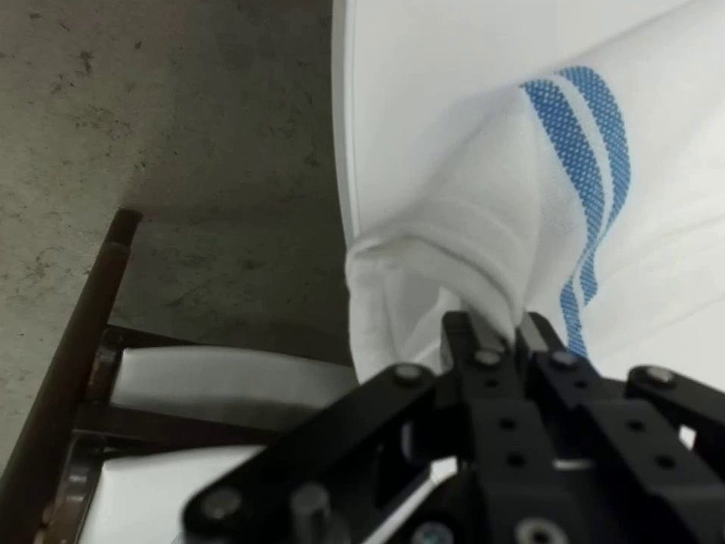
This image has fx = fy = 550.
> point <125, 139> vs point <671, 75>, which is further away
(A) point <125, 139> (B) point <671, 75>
A
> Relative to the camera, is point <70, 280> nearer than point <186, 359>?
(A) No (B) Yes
A
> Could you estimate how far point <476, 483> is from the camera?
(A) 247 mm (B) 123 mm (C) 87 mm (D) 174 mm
C
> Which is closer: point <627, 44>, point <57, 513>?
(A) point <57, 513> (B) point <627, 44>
B
